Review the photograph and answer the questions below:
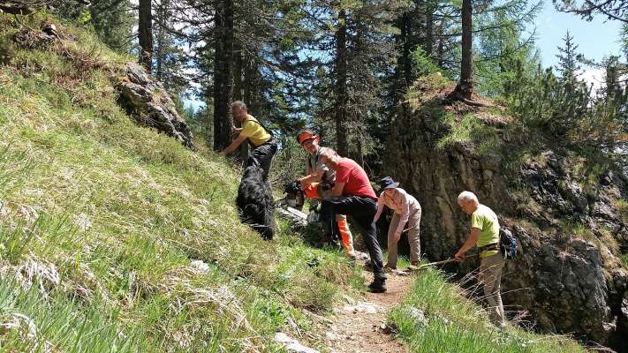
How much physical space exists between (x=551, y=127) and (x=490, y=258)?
7.67m

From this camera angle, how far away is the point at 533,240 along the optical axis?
1056 centimetres

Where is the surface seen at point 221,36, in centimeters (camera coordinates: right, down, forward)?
(-304, -459, 1348)

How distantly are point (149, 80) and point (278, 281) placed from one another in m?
7.33

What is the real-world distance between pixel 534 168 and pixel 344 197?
7.71m

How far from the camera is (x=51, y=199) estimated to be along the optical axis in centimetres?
334

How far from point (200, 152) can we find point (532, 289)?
897 centimetres

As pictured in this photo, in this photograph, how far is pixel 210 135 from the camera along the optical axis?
30.5m

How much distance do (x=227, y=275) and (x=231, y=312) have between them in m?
0.72

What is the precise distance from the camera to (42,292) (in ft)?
6.79

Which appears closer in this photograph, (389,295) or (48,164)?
(48,164)

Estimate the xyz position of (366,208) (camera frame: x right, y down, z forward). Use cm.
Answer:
(83, 52, 657)

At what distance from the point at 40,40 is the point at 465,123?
11330 millimetres

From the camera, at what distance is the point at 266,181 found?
7.09 metres

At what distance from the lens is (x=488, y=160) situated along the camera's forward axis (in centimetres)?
1171

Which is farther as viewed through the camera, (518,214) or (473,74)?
(473,74)

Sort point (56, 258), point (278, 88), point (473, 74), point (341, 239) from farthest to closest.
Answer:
point (278, 88), point (473, 74), point (341, 239), point (56, 258)

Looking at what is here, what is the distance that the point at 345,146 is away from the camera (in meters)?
16.5

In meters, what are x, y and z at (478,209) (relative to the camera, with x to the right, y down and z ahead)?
(2.90, 0.58, 7.26)

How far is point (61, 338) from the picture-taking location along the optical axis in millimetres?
1687

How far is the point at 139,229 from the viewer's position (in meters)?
3.91

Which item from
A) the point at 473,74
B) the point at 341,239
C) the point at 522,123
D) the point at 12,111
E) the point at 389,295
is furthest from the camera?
the point at 473,74

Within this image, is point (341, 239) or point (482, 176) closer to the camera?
point (341, 239)
